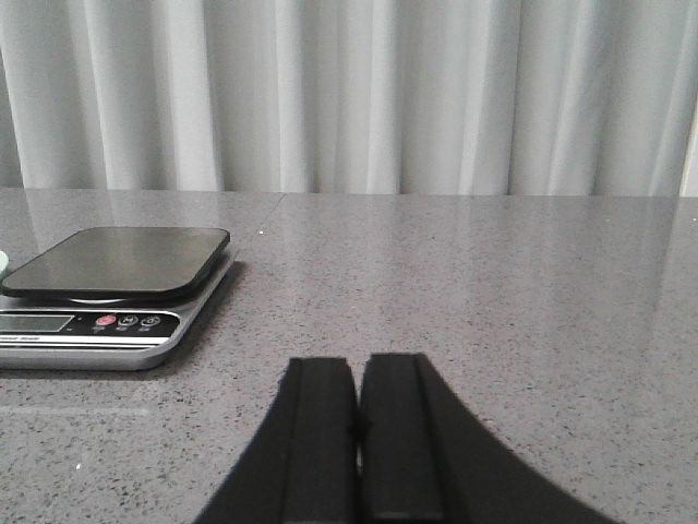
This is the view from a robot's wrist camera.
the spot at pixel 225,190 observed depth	82.0 cm
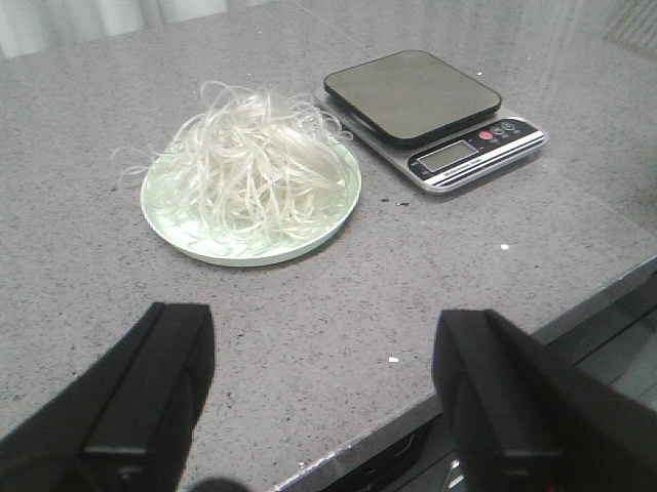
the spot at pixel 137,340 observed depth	9.5 cm
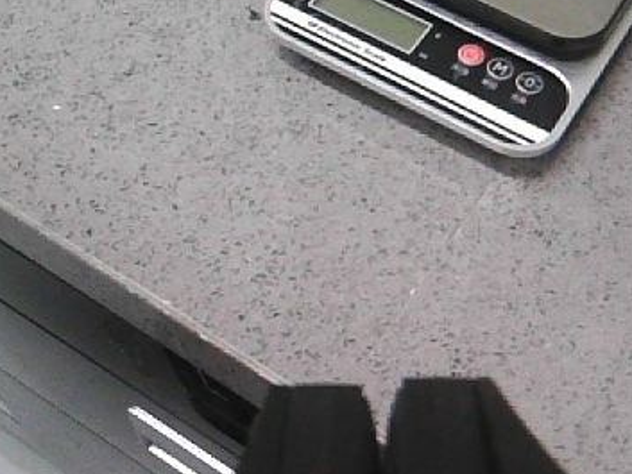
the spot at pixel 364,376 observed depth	33.0 cm
